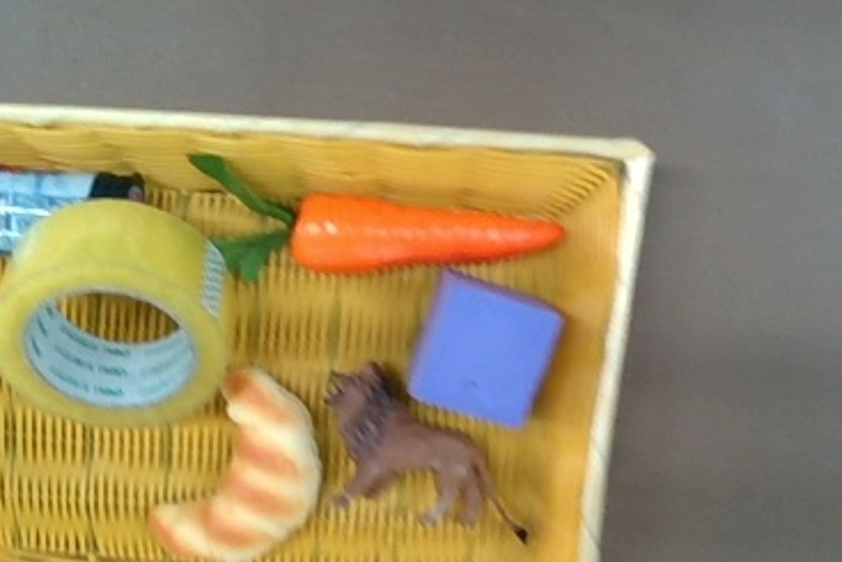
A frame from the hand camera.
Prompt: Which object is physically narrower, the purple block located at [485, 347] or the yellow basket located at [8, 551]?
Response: purple block

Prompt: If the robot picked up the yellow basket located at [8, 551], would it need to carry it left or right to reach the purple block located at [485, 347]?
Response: right

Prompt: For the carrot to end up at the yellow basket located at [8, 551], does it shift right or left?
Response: left

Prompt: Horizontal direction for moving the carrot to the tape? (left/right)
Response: left

